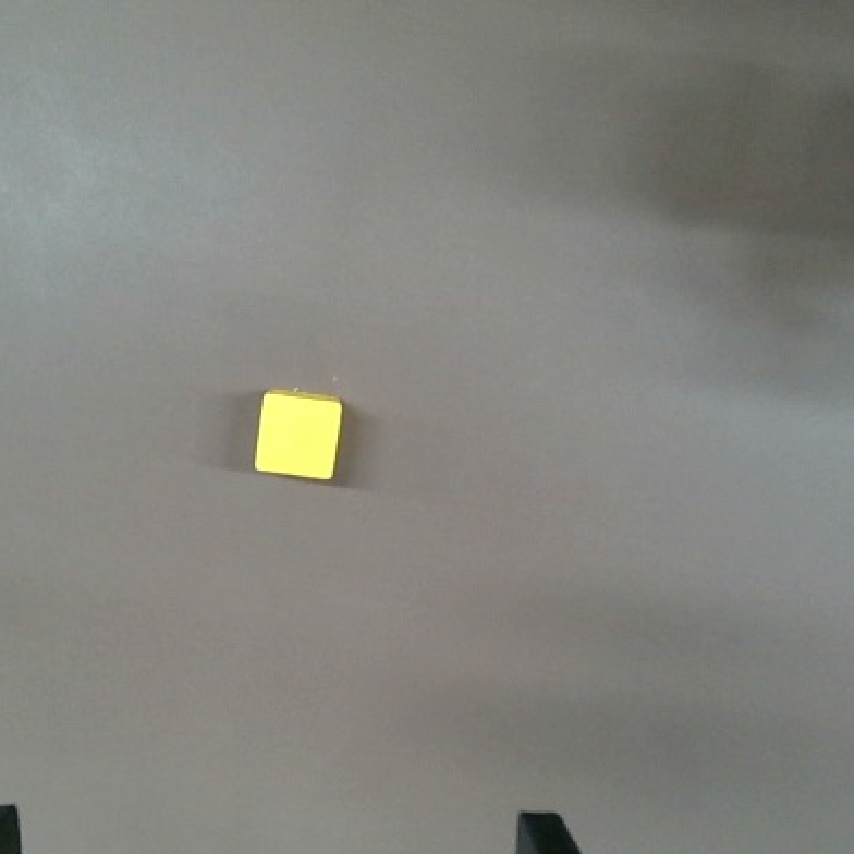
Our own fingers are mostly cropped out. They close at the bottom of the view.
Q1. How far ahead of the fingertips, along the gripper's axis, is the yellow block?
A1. Approx. 0.379 meters.

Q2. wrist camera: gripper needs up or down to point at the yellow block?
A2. Shift up, then it points at the yellow block.

